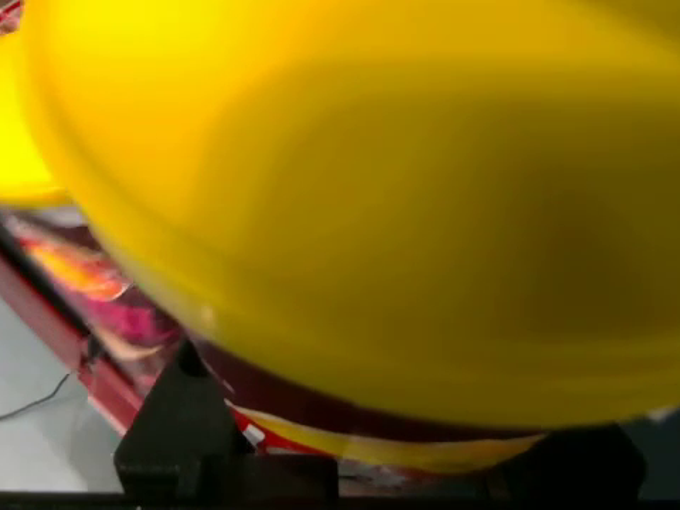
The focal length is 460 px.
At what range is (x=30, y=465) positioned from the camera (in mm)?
1048

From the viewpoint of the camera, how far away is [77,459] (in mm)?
1060

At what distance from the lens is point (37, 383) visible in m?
1.125

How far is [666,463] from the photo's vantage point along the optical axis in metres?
0.299

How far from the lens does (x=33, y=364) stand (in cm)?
114.3
